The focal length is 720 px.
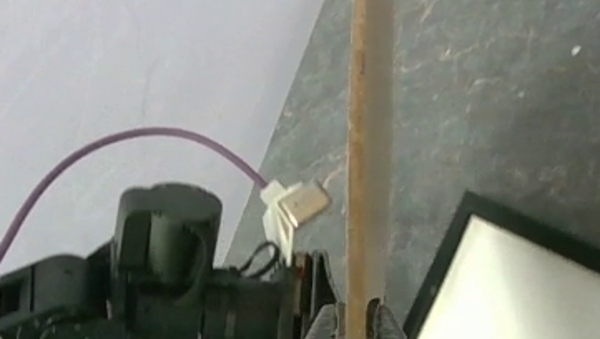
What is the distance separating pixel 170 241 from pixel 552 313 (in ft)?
0.866

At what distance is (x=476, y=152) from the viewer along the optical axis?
58.7 centimetres

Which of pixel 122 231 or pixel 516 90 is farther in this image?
pixel 516 90

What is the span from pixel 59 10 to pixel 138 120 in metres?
0.155

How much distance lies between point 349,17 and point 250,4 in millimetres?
169

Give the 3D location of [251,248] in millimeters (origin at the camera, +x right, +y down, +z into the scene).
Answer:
(-57, 97, 881)

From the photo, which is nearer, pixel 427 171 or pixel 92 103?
pixel 427 171

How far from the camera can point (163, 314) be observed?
525 millimetres

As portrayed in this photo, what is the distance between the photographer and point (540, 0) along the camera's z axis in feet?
1.923

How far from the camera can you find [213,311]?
1.751ft

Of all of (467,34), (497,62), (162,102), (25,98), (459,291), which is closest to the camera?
(459,291)

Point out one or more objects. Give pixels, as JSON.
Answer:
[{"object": "board", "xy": [371, 87]}]

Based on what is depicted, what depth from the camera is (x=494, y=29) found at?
2.056 ft

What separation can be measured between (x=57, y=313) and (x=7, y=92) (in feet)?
1.489

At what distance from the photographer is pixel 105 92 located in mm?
921

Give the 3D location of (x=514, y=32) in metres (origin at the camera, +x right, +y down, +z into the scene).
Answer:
(0.181, -0.115, 0.602)

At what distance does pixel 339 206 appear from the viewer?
0.734 meters

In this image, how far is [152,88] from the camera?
0.945 metres
